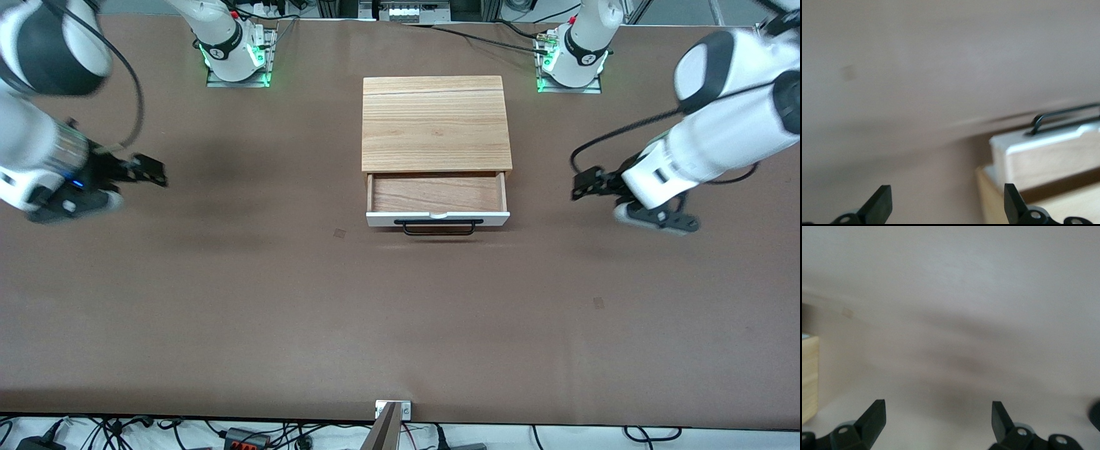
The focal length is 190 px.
Question: Camera-to-drawer at (1058, 155) range?
Answer: 40.2 cm.

Question: The drawer at (1058, 155) — left of the gripper or not? (yes/no)
Answer: No.

